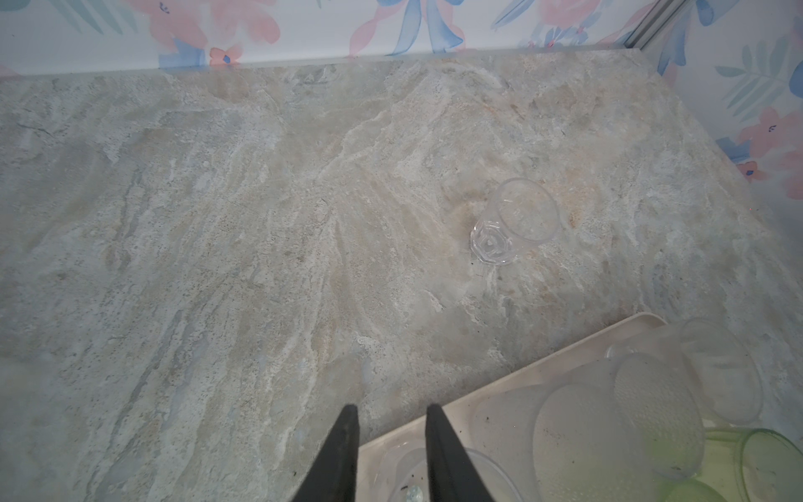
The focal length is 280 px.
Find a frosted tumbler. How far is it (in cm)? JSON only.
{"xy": [520, 222], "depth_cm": 33.9}
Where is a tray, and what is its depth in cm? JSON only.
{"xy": [586, 351], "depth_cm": 29.3}
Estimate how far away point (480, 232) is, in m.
0.324
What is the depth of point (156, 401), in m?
0.213
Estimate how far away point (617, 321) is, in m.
0.318
